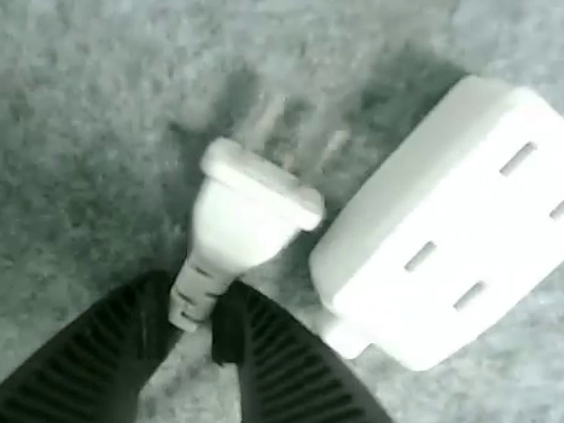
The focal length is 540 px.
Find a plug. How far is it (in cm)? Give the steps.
Location: (245, 210)
Edges: (181, 329), (274, 165)
Span in pixels = √((274 − 181)² + (329 − 165)²) = 189 px
Real span ≈ 4.4 cm
Depth = focal length × real span ÷ span in pixels = 540 × 4.4 ÷ 189 = 12.6 cm
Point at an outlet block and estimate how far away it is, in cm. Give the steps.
Location: (448, 226)
Edges: (380, 167), (518, 300)
Span in pixels = √((518 − 380)² + (300 − 167)²) = 192 px
Real span ≈ 4.1 cm
Depth = focal length × real span ÷ span in pixels = 540 × 4.1 ÷ 192 = 11.5 cm
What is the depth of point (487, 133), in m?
0.105
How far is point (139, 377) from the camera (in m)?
0.106
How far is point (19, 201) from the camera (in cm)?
13.5
